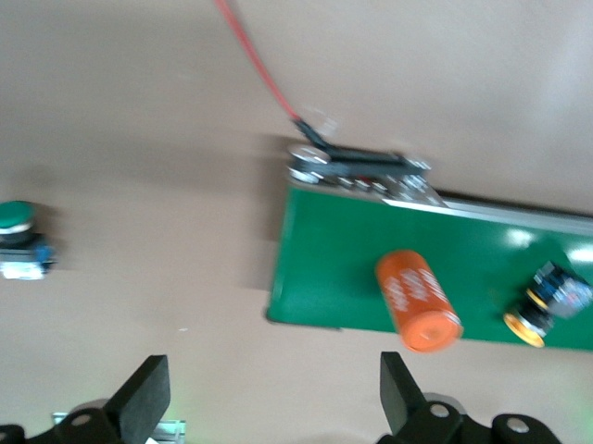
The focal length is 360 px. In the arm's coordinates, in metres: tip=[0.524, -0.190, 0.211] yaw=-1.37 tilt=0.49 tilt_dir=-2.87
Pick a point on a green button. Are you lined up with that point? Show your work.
Green button: pixel (15, 212)
Going straight down, the gripper lands at: (278, 168)
Error right in the picture ≈ -0.252 m
Error up in the picture ≈ -0.026 m
Picture right, in the arm's axes = (cos(yaw), sin(yaw)) = (cos(-1.37), sin(-1.37)) = (0.199, -0.980)
Picture up, in the arm's axes = (-sin(yaw), cos(yaw)) = (0.980, 0.199)
Move = error right × picture right + error up × picture up = -0.252 × (0.199, -0.980) + (-0.026) × (0.980, 0.199) = (-0.076, 0.242) m
New position = tip + move = (0.524, -0.190) + (-0.076, 0.242) = (0.448, 0.052) m
Length of the move = √((-0.076)² + 0.242²) = 0.254 m
Lined up (within 0.02 m)? 0.254 ≥ 0.02, so no
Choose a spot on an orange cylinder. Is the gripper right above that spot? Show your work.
Orange cylinder: pixel (424, 318)
Going straight down, the gripper lands at: (278, 168)
Error right in the picture ≈ 0.109 m
Error up in the picture ≈ -0.069 m
Picture right, in the arm's axes = (cos(yaw), sin(yaw)) = (cos(-1.37), sin(-1.37)) = (0.199, -0.980)
Picture up, in the arm's axes = (-sin(yaw), cos(yaw)) = (0.980, 0.199)
Move = error right × picture right + error up × picture up = 0.109 × (0.199, -0.980) + (-0.069) × (0.980, 0.199) = (-0.046, -0.121) m
New position = tip + move = (0.524, -0.190) + (-0.046, -0.121) = (0.478, -0.311) m
Length of the move = √((-0.046)² + (-0.121)²) = 0.129 m
Lined up (within 0.02 m)? 0.129 ≥ 0.02, so no
